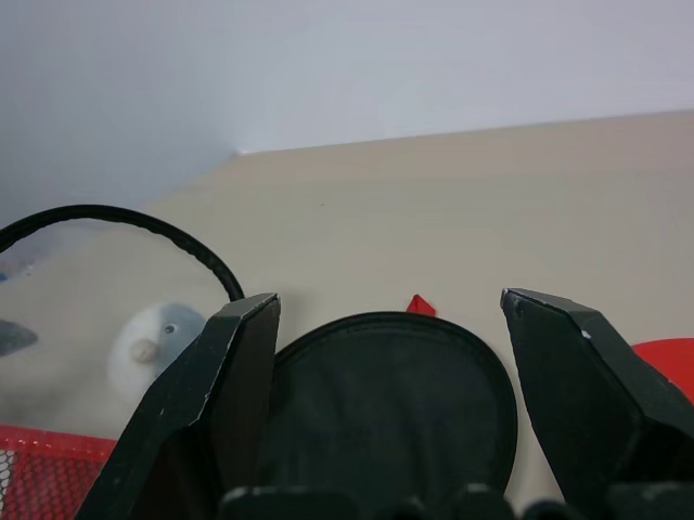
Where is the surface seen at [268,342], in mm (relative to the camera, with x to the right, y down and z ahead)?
(-15, 17, 89)

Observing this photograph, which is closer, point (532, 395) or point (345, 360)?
point (532, 395)

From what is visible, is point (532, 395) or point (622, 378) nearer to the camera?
point (622, 378)

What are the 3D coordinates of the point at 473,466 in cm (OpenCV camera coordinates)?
(5.9, 9.2, 18.9)

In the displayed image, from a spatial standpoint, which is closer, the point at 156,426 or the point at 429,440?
the point at 156,426

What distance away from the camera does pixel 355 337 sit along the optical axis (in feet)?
0.93

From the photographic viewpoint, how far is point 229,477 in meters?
0.06

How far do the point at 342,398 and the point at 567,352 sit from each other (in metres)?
0.19

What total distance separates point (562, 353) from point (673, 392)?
1.7cm

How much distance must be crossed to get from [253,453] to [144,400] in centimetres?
2.3

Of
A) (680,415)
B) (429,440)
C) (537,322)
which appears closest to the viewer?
(680,415)

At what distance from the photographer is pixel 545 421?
80 millimetres

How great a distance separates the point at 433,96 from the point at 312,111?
21.4 centimetres

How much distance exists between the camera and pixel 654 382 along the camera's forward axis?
0.06 metres

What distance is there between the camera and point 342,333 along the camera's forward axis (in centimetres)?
28.8

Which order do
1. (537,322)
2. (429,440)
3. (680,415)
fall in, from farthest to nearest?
(429,440) → (537,322) → (680,415)

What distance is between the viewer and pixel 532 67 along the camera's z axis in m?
0.54

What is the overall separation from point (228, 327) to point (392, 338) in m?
0.21

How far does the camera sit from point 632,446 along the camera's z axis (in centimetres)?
6.0

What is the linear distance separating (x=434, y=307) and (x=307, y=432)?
0.12 meters

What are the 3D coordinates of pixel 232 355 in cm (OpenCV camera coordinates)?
(-1.7, 1.5, 6.8)

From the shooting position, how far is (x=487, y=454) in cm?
19.2

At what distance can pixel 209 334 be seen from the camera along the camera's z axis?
73 mm
